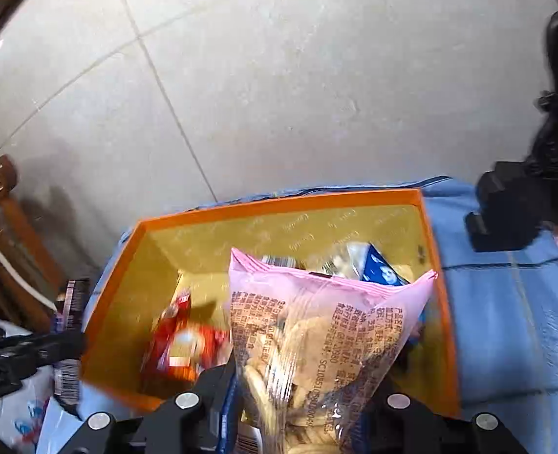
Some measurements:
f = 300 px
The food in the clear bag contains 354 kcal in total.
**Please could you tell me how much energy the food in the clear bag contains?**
354 kcal

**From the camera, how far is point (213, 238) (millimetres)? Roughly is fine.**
366 millimetres.

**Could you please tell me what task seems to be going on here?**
Moving a snack bag with a gripper

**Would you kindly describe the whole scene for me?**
A black gripper is holding a clear plastic bag with a pink top edge in front of an open box with an orange rim. The box holds a few colourful packets, including red and blue ones, and rests on a blue cloth. Behind it is a plain, light grey surface with thin seam lines.

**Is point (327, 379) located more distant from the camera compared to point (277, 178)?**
No.

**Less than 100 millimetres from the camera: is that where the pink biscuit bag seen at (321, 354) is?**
Yes.

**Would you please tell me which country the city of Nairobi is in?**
Kenya

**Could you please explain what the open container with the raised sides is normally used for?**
It is normally used for holding and storing items together.

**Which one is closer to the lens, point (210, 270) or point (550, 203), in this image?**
Point (550, 203).

